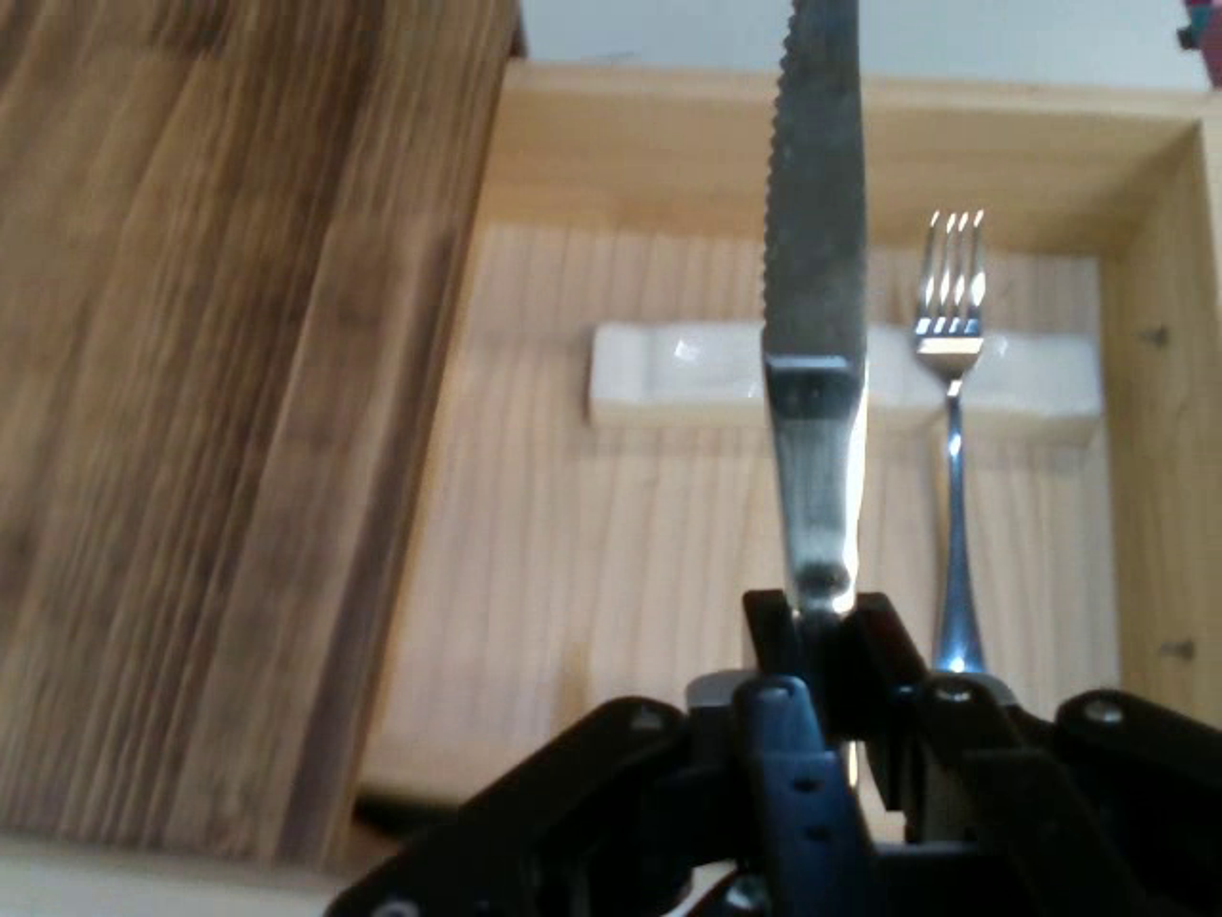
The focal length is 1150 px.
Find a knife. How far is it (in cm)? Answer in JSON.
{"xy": [816, 182], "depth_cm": 15.8}
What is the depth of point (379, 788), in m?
0.362
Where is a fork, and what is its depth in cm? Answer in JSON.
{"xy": [948, 333], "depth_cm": 48.6}
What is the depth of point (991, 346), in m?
0.489
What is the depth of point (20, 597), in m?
0.368
